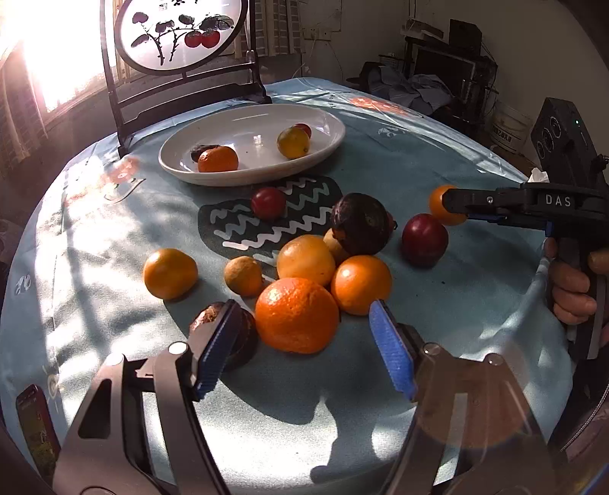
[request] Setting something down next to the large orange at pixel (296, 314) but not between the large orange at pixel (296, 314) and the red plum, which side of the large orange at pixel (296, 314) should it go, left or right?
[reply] left
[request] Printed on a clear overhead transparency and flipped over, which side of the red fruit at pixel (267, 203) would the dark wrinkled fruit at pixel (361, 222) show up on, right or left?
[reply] left
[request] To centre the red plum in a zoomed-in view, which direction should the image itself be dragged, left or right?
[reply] left
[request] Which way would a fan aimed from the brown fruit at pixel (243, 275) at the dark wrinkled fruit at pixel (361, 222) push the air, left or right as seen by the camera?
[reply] right
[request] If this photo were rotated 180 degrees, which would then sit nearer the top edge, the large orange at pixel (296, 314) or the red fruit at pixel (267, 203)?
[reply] the large orange
